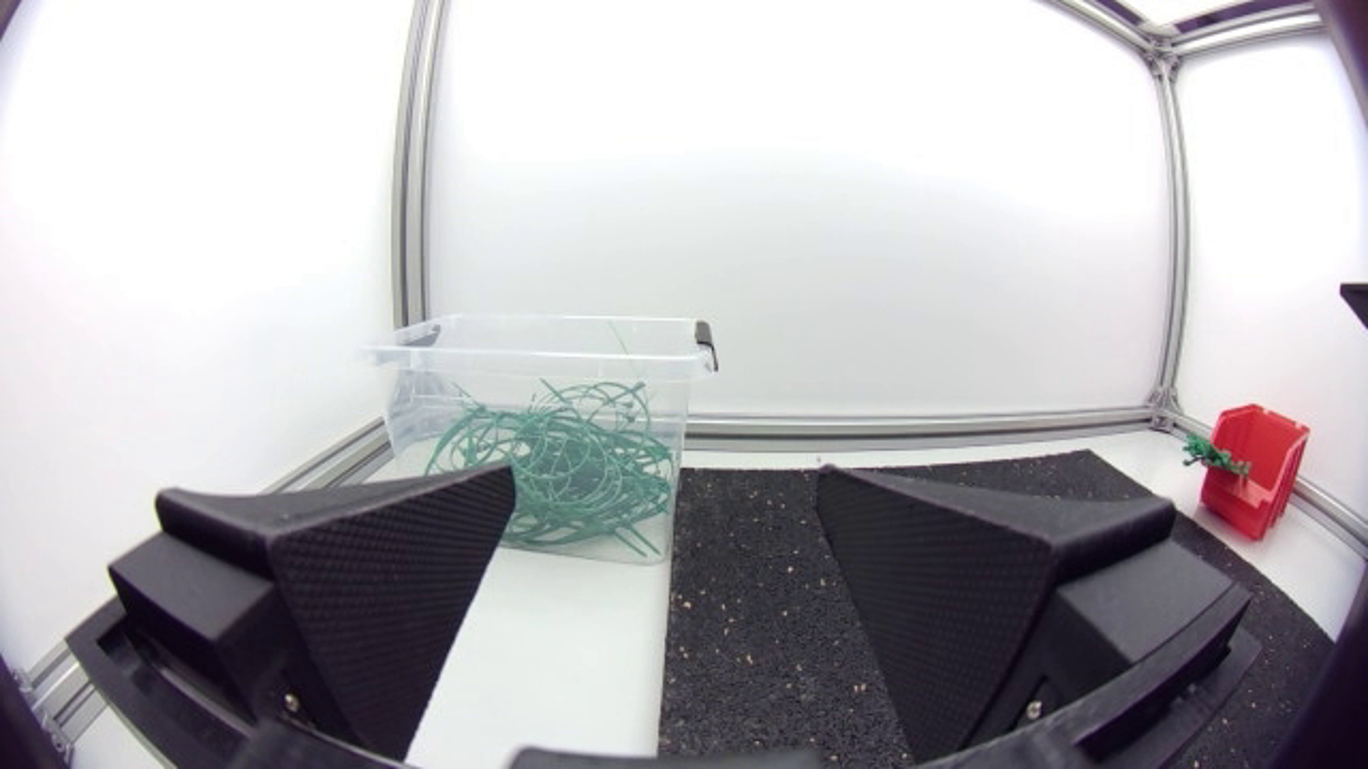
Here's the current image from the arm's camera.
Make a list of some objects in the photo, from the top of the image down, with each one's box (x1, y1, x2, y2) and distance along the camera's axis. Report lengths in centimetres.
- clear plastic bin: [368, 316, 716, 564]; 32.7 cm
- green cable: [425, 380, 675, 558]; 34.0 cm
- black rubber mat: [660, 451, 1332, 767]; 25.5 cm

